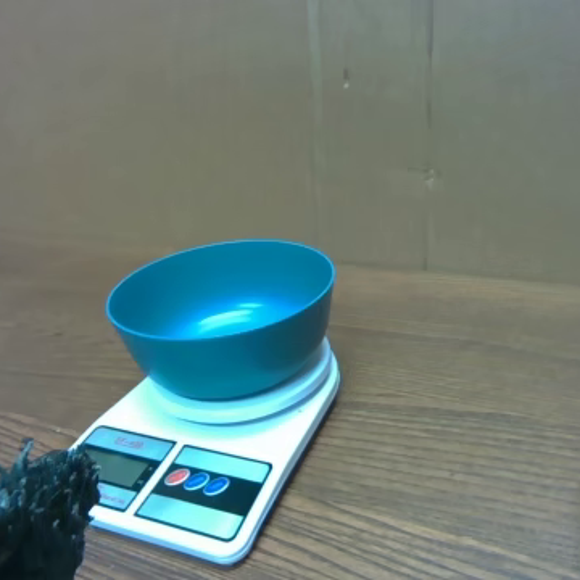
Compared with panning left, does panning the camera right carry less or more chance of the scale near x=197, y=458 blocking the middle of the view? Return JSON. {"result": "less"}
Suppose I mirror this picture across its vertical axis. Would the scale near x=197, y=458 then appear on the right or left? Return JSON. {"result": "right"}
